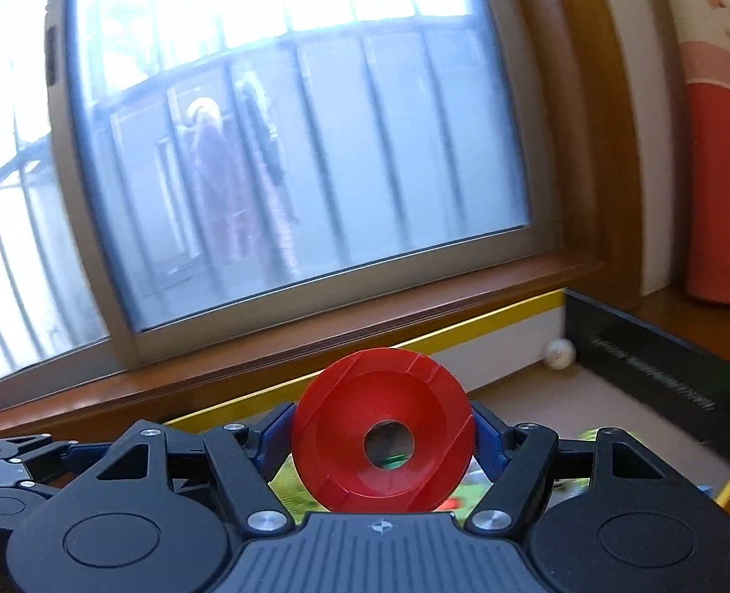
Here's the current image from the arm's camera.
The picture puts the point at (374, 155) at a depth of 63.3 cm.
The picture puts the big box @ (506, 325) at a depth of 42.9 cm.
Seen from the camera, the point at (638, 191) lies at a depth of 45.8 cm.
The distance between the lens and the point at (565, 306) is 43.5 cm.
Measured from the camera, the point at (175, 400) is 43.3 cm away.
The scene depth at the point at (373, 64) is 57.0 cm.
